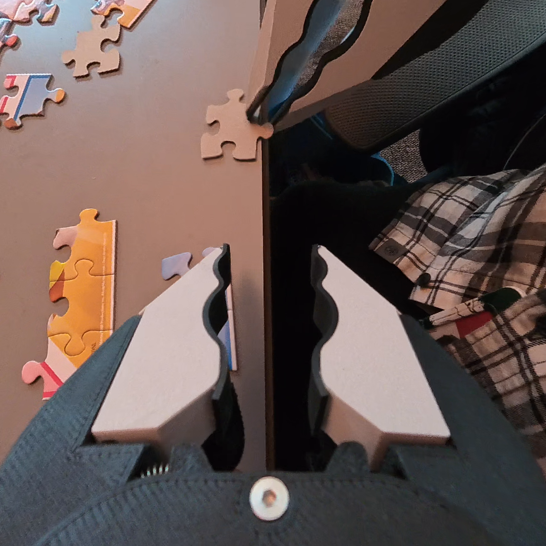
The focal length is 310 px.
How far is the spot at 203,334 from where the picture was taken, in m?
about 0.085 metres
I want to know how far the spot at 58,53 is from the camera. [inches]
about 8.9 inches
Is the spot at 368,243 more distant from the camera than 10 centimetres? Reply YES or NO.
YES
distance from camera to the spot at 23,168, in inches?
about 8.1 inches
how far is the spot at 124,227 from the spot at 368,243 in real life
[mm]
about 207 millimetres
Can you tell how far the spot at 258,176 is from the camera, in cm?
about 18.5 centimetres
